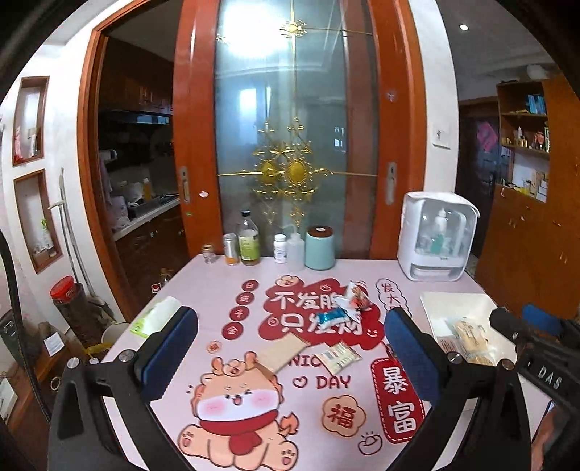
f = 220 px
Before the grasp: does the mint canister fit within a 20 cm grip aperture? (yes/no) yes
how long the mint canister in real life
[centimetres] 15.8
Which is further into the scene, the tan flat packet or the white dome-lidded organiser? white dome-lidded organiser
